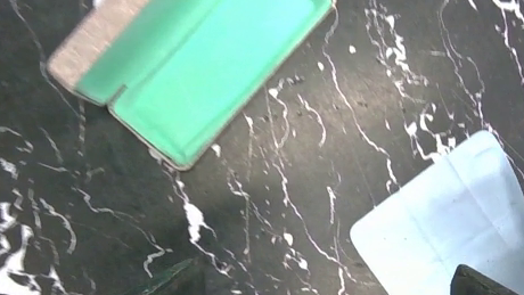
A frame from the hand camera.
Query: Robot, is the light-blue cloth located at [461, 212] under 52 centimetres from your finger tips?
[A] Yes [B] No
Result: A
